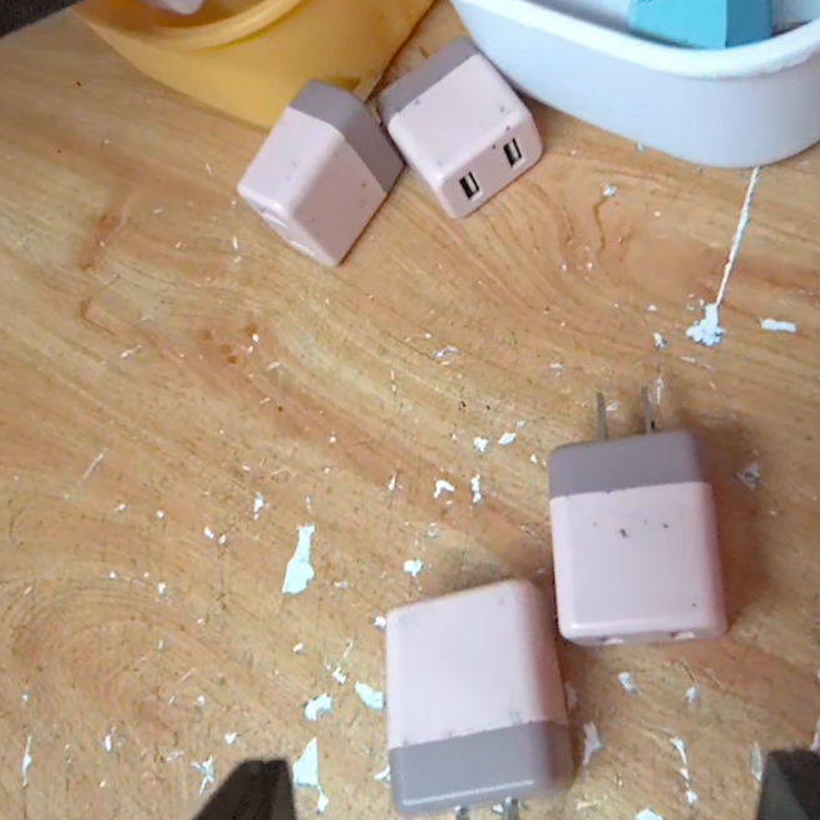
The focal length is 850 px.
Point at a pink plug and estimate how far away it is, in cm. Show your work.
Location: (320, 173)
Endpoints: (281, 234), (365, 108)
Apparent size = sqrt((365 - 281)^2 + (234 - 108)^2) = 151 px
Real size: about 4.8 cm
Distance = focal length * real size / apparent size = 850 * 4.8 / 151 = 27.0 cm
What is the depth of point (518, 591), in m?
0.21
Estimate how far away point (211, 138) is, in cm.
35.0
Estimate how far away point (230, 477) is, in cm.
27.9
